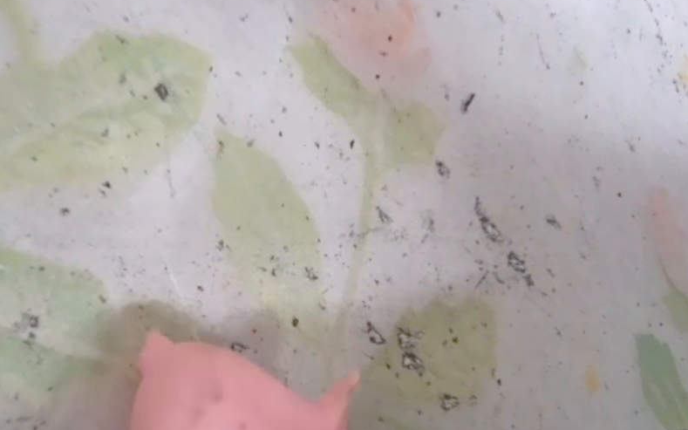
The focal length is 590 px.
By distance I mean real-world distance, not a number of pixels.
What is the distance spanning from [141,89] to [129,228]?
0.097ft

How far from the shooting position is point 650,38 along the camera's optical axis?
11.53 inches

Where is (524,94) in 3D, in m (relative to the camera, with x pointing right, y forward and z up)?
(0.060, 0.218, 0.037)

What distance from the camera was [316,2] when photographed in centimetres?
16.7

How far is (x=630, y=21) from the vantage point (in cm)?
28.4

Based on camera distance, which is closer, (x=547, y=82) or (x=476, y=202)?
(x=476, y=202)

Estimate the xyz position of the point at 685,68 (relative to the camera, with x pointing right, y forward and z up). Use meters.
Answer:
(0.157, 0.308, 0.061)

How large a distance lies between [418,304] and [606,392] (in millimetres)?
85

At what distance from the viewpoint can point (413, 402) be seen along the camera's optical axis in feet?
0.485

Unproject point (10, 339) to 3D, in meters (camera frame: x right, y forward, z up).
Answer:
(-0.059, 0.095, -0.020)

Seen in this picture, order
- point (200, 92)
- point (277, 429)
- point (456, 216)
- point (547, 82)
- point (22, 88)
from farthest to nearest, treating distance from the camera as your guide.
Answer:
point (547, 82) → point (456, 216) → point (200, 92) → point (22, 88) → point (277, 429)

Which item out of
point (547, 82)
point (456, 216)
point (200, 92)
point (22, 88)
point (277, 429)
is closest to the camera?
point (277, 429)

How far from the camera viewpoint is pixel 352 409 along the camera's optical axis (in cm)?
13.6

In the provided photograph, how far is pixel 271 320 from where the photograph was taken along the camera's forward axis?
12.9cm

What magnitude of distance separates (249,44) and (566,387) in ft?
0.440

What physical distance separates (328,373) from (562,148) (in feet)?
0.430

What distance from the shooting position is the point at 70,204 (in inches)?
4.29

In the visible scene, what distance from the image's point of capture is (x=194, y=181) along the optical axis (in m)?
0.127

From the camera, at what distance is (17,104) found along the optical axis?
0.356ft

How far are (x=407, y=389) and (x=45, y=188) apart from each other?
0.312 feet

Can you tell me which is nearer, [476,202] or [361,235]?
[361,235]

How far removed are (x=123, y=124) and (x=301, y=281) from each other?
0.051 metres

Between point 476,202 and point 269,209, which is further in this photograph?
point 476,202
